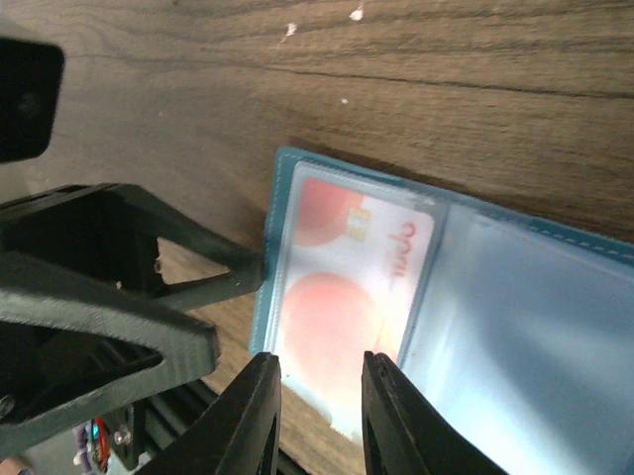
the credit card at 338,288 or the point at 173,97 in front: the credit card at 338,288
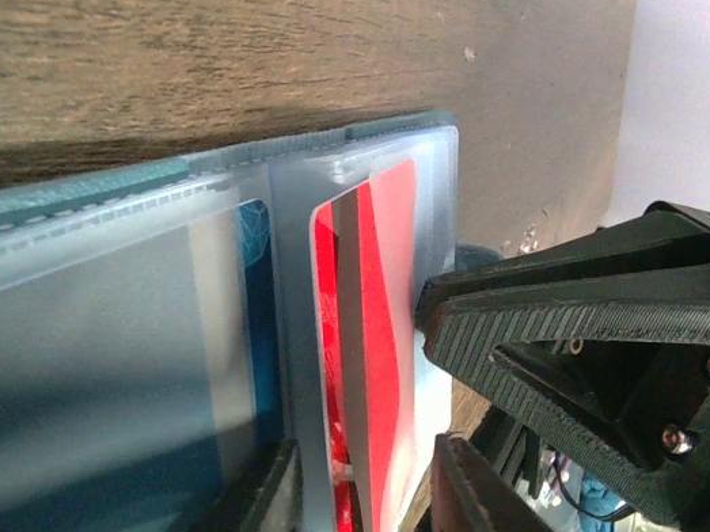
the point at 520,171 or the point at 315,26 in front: the point at 315,26
